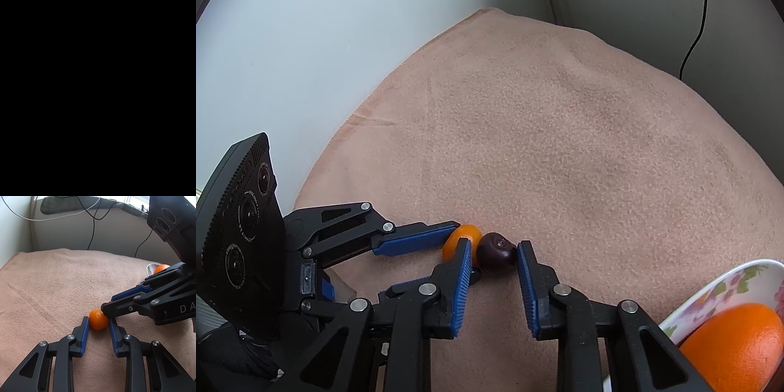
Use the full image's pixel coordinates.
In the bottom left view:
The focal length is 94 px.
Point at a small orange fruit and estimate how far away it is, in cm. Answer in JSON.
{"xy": [98, 319], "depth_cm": 11.0}
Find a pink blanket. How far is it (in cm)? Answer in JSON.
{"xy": [55, 284], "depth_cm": 14.8}
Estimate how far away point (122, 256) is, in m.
0.27
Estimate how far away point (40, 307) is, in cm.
11.6
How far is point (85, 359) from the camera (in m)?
0.09
